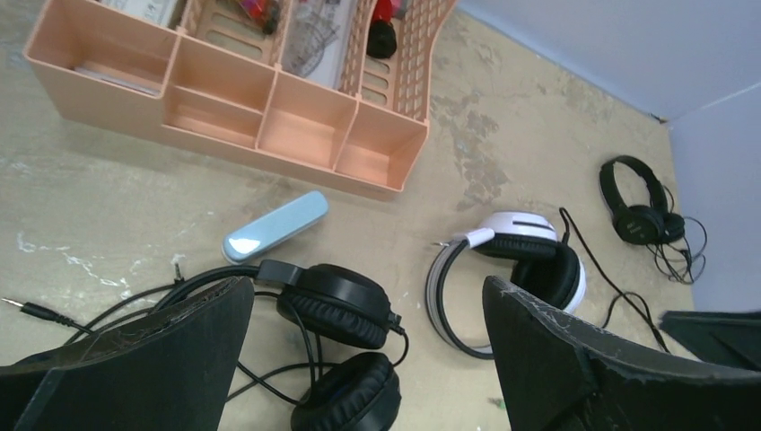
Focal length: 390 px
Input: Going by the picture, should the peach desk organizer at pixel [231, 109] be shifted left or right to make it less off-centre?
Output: Right.
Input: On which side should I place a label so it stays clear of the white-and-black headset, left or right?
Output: Left.
